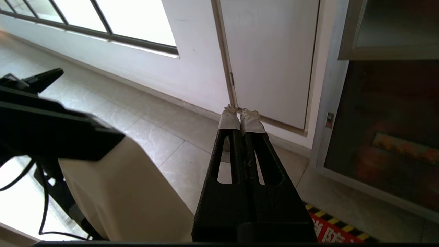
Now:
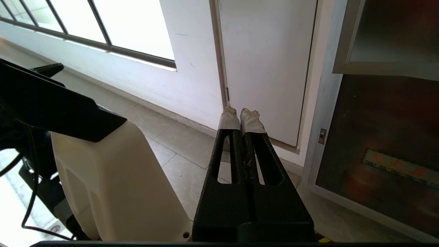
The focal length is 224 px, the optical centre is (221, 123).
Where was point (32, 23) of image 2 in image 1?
[32, 15]
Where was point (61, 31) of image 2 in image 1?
[61, 21]
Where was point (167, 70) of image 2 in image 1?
[170, 57]
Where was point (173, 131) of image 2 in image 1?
[180, 118]
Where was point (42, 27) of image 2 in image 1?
[42, 19]
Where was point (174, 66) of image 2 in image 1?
[176, 52]
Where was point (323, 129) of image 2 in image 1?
[331, 113]
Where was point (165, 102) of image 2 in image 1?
[170, 89]
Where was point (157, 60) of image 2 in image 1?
[159, 47]
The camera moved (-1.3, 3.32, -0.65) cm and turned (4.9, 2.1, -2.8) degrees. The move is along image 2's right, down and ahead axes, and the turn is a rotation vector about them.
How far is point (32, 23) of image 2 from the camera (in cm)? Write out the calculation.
In image 1: (32, 15)
Lens distortion: too large to triangulate
Depth by eye ≈ 319.9 cm
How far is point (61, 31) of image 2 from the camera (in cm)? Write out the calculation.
In image 1: (61, 21)
Lens distortion: small
With the camera's turn undone = (61, 21) rotated by (-4.9, -2.1, 2.8) degrees = (59, 33)
Parallax in x = 59 − 61 = -2 px, too small to triangulate
Depth by eye ≈ 272.3 cm
